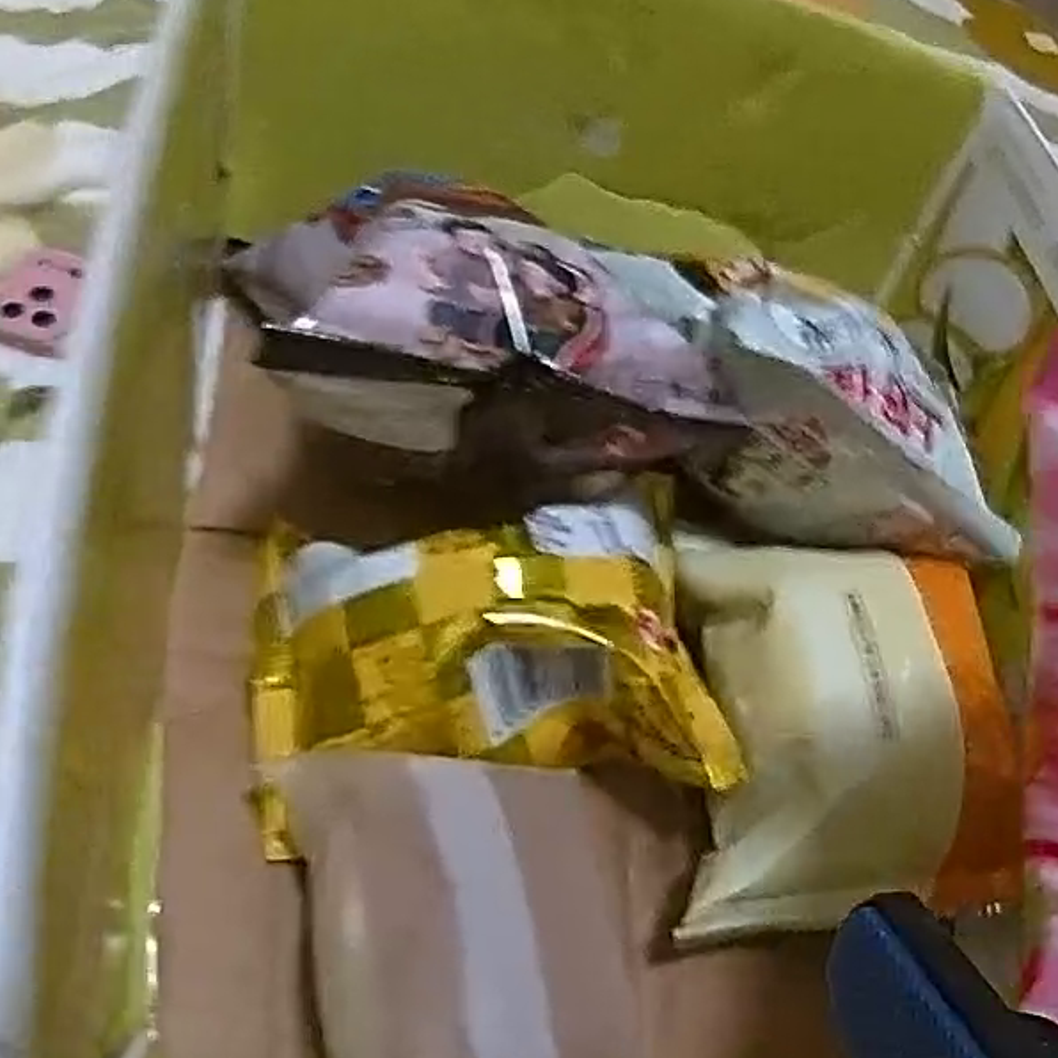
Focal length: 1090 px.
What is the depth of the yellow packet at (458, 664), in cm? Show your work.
Physical size ≈ 11.0 cm
Opposite edges: (250, 697), (675, 631)
Size in the image = sqrt((675 - 250)^2 + (697 - 631)^2) = 430 px
Distance = focal length * physical size / size in the image = 1090 * 11.0 / 430 = 27.9 cm
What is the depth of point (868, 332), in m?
0.291
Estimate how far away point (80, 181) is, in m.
0.614
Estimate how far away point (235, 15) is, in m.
0.275
